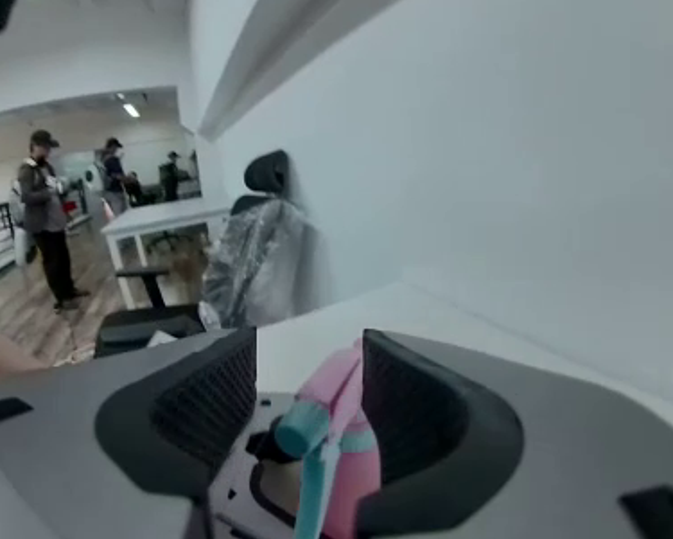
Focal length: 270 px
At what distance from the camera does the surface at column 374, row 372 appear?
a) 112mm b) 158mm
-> a)
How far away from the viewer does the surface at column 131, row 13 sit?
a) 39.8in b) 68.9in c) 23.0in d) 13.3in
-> b)
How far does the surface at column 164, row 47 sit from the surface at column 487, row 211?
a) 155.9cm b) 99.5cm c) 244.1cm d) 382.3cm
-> d)
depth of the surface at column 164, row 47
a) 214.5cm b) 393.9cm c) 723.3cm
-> a)
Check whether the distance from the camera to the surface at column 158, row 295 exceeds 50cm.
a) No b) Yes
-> b)
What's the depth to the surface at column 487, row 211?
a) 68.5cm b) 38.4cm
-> b)
